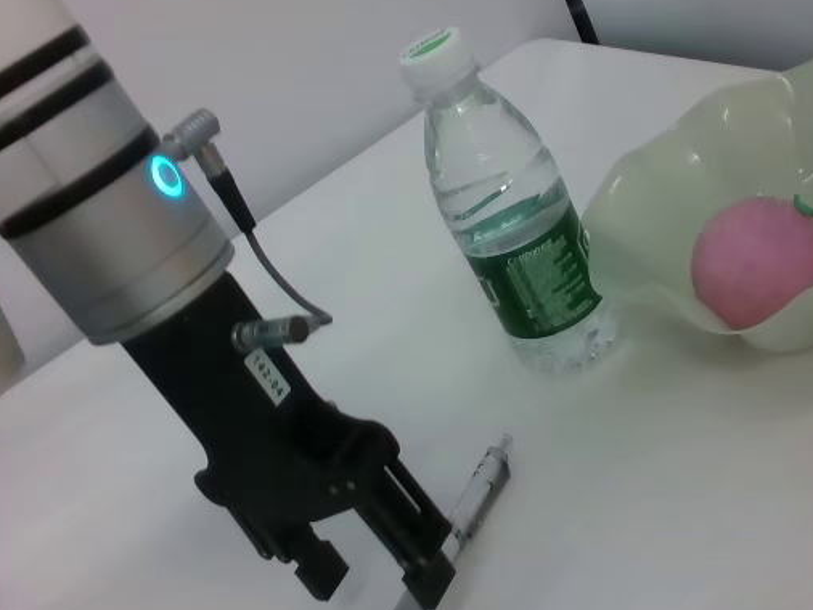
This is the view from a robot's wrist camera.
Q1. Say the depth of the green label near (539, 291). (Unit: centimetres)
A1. Approximately 46.8cm.

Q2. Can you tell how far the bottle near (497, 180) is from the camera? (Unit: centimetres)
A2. I'd say 44.5cm.

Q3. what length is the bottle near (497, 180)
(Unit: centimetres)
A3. About 17.9cm, I think.

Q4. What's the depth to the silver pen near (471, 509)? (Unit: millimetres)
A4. The depth is 446mm.

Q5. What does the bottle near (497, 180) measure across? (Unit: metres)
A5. Looks like 0.057m.

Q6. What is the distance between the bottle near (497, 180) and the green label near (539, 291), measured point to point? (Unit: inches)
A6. Roughly 2.3in in a straight line.

